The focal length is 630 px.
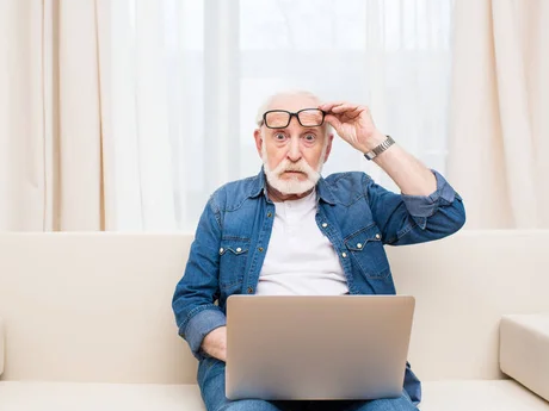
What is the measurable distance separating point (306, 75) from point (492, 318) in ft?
3.57

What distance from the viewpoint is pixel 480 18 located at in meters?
2.20

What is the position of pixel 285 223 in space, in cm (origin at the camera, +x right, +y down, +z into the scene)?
(3, 5, 159)

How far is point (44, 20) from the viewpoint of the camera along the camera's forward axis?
7.11 ft

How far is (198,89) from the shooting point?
229 cm

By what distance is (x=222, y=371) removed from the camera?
1.41 m

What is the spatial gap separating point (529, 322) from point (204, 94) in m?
1.32

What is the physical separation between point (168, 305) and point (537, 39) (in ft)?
5.16

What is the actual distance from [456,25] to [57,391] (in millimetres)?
1734

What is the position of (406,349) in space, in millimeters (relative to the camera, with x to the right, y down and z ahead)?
(251, 275, 1214)

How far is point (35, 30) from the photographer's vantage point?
216cm

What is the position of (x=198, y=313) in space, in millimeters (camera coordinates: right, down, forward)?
(-175, 250, 1443)

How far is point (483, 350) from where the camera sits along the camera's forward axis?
5.63ft

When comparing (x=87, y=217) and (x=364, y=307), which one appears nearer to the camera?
(x=364, y=307)

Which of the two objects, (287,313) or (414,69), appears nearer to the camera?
(287,313)

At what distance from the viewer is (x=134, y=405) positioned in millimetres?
1493

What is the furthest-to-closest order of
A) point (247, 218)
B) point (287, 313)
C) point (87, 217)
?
point (87, 217) > point (247, 218) > point (287, 313)

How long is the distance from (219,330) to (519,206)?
4.14ft

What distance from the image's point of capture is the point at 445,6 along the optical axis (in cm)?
229

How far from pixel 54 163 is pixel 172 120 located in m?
0.45

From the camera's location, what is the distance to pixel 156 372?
5.48ft

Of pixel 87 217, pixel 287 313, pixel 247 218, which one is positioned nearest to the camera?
pixel 287 313

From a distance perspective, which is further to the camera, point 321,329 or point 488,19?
point 488,19
